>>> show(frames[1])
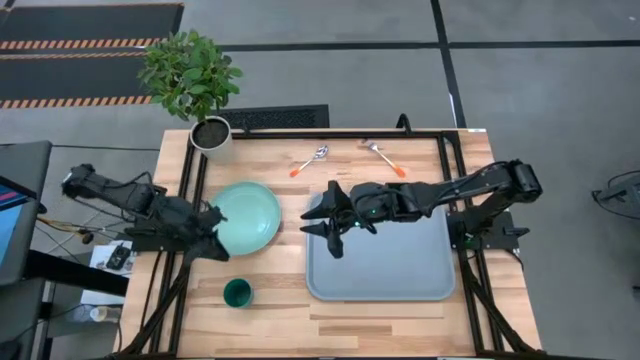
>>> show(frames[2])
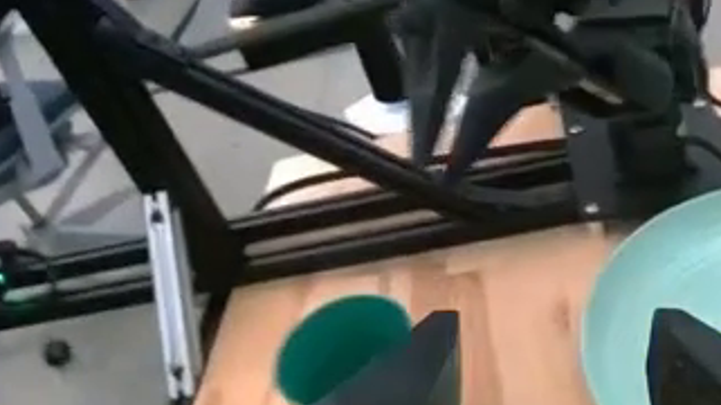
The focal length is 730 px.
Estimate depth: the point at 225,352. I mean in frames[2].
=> The camera is 58.4 cm from the point at 225,352.
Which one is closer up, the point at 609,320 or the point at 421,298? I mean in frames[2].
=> The point at 609,320 is the nearer one.
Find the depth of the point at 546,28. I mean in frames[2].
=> I'd say 32.5 cm.
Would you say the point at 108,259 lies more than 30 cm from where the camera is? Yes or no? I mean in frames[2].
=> Yes
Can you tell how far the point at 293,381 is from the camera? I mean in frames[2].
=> I'd say 40.9 cm.
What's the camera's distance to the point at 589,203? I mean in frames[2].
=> Maybe 52.8 cm.
